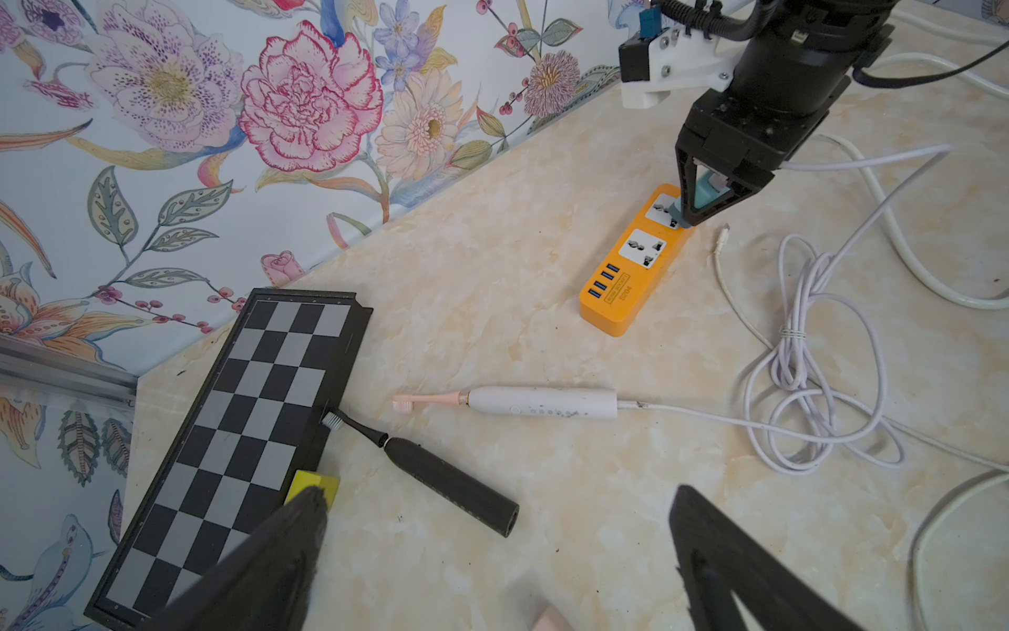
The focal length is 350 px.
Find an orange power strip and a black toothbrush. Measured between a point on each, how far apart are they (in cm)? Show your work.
Orange power strip: at (621, 283), depth ≈ 33.0 cm
Black toothbrush: at (443, 478), depth ≈ 30.2 cm
Offset in the image plane ≈ 22.6 cm
Depth offset = 33.0 − 30.2 = 2.8 cm
Straight-line distance = √(offset in the image plane² + depth offset²) = √(22.6² + 2.8²) = 22.8 cm
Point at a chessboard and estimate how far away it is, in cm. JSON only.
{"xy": [254, 435], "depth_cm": 35.2}
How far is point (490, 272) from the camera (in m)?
0.416
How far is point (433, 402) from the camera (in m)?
0.352
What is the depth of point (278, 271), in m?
0.499
